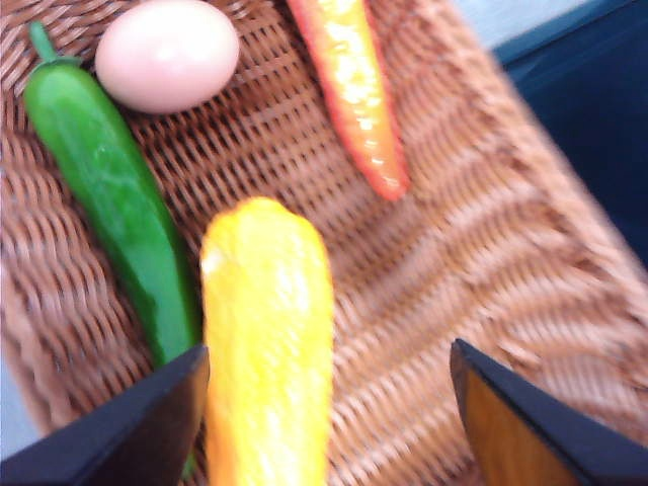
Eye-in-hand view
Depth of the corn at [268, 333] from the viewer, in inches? The corn at [268, 333] sits 6.3 in from the camera.
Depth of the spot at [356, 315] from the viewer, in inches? The spot at [356, 315] sits 8.4 in from the camera.
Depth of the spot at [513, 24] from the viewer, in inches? The spot at [513, 24] sits 9.7 in from the camera.
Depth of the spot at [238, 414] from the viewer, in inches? The spot at [238, 414] sits 6.2 in from the camera.
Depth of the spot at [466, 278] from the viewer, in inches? The spot at [466, 278] sits 8.5 in from the camera.
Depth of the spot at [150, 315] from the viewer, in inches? The spot at [150, 315] sits 7.1 in from the camera.
